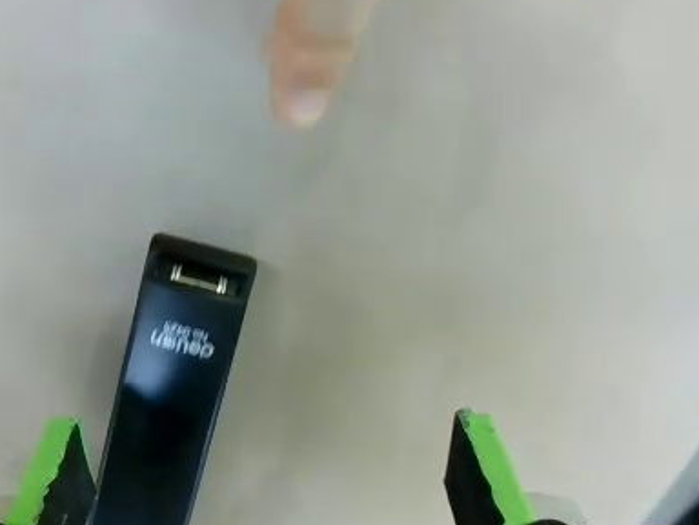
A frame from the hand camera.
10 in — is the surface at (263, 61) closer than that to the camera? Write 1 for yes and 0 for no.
1

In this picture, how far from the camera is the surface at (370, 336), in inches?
Estimated at 8.2 in.

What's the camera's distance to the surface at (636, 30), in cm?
About 19.0 cm.

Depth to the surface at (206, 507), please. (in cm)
Roughly 22.4 cm.

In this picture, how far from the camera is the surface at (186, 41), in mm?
172 mm.

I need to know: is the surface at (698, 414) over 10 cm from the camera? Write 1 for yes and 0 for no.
1

